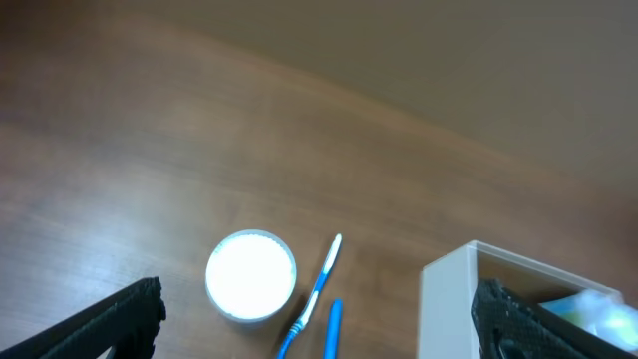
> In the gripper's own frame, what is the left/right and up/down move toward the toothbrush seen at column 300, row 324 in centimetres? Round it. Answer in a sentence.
I'd say 2 cm to the left and 22 cm down.
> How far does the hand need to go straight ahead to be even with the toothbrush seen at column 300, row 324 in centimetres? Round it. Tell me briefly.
About 17 cm, forward only.
